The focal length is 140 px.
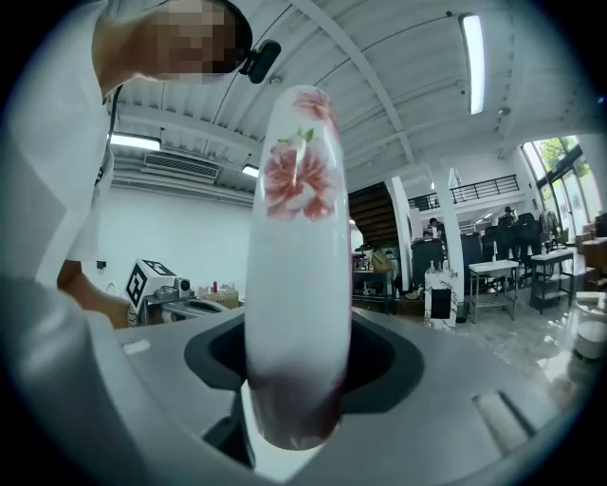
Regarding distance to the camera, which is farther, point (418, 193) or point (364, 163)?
point (418, 193)

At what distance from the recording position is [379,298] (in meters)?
2.251

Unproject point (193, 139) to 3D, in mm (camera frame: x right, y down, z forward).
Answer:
(-1618, -1459, 1513)

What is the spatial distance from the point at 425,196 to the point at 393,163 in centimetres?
622.6

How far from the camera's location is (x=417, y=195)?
20.379ft

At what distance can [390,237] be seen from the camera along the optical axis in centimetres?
404.0

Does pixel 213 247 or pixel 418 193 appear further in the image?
pixel 418 193

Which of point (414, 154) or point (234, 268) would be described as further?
point (234, 268)

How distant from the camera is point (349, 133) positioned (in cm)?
177.7

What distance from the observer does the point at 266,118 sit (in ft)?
4.800

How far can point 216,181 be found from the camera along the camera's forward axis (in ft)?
9.080

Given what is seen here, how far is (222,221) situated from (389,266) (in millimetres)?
3610

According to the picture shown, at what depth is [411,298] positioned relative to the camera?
6.723 feet

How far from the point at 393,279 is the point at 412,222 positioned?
1790 mm

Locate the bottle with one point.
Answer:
[296,257]

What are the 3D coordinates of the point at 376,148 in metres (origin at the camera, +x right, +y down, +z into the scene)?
(1.238, -1.563, 2.075)

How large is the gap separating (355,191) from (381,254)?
1.690m

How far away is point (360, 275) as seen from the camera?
2312mm
